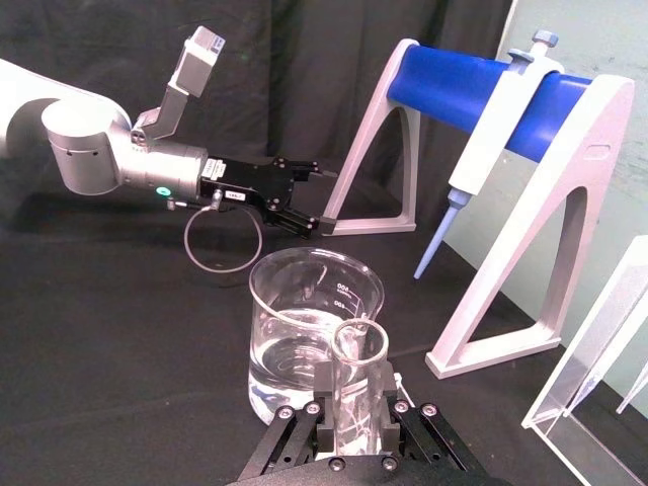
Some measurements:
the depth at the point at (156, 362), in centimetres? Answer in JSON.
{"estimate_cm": 35.3}
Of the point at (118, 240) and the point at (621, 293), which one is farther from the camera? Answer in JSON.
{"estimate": "point at (118, 240)"}
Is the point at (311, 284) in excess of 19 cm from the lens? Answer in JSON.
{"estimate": true}
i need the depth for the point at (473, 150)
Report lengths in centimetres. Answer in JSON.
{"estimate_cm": 34.7}
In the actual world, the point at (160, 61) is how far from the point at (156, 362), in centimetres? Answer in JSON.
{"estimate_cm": 61.2}
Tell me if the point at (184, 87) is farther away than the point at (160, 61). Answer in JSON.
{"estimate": false}
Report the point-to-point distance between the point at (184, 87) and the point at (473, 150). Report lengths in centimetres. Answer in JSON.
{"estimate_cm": 25.4}
